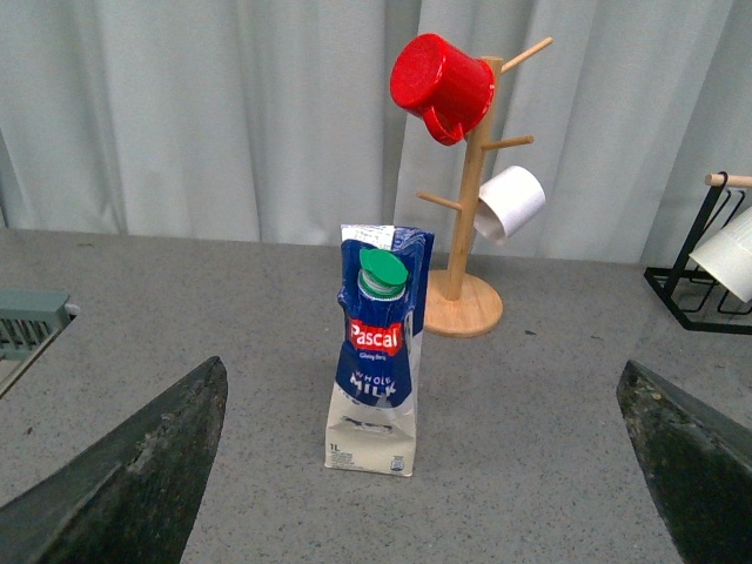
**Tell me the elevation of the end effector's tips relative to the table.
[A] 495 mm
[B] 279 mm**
B

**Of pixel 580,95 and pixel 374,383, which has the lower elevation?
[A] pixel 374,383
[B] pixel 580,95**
A

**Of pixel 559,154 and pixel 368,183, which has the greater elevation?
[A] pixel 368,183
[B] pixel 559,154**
B

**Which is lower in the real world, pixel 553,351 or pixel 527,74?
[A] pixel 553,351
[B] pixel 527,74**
A

